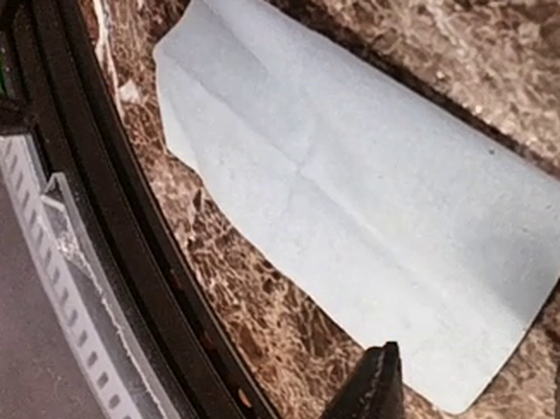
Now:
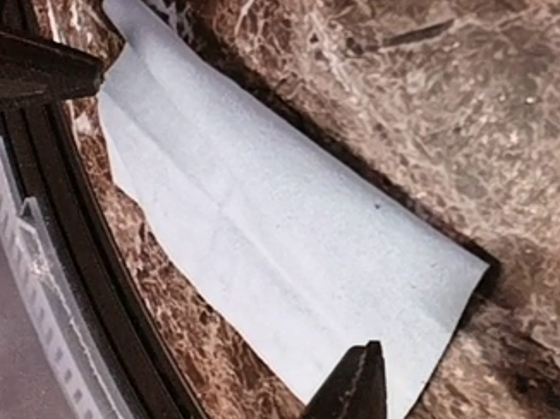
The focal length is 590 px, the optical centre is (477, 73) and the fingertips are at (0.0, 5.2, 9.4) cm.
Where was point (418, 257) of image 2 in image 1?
[533, 200]
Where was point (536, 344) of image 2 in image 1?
out of view
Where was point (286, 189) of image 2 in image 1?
[393, 138]
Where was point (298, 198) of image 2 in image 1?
[406, 146]
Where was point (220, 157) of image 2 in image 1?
[314, 111]
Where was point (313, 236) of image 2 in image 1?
[421, 184]
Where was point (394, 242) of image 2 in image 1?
[508, 187]
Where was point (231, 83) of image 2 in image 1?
[321, 38]
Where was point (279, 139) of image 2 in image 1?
[383, 91]
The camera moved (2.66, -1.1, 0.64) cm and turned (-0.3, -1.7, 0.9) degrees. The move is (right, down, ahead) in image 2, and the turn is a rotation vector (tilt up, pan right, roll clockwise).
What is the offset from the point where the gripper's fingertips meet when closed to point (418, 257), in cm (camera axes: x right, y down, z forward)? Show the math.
In image 1: (533, 200)
Lens distortion: small
With the camera's turn undone = (533, 200) rotated by (0.3, 1.7, -0.9) degrees = (553, 196)
Parallax in x = 553 - 418 = 135 px
Pixels from centre = 553 - 477 = 76 px
Depth = (focal length · move right - pixels from centre · move ahead) / parallax = (590 · 2.66 - 76 · 0.64) / 135 = (1569.4 - 48.64) / 135 = 1520.76 / 135 = 11.3 cm
Right of the camera ≈ -1.2 cm
Down from the camera ≈ 3.7 cm
From the fingertips = (right, down, depth) - fingertips = (-1.2, 3.7, 11.3) - (0.0, 5.2, 9.4) = (-1.2, -1.5, 1.9) cm
Between the fingers? no
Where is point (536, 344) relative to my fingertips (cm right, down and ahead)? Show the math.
In image 1: out of view, so can't triangulate
Estimated depth ≈ 10.6 cm
Right of the camera ≈ 1.2 cm
Down from the camera ≈ 5.3 cm
From the fingertips = (right, down, depth) - fingertips = (1.2, 5.3, 10.6) - (0.0, 5.2, 9.4) = (1.2, 0.1, 1.2) cm
Between the fingers? maybe
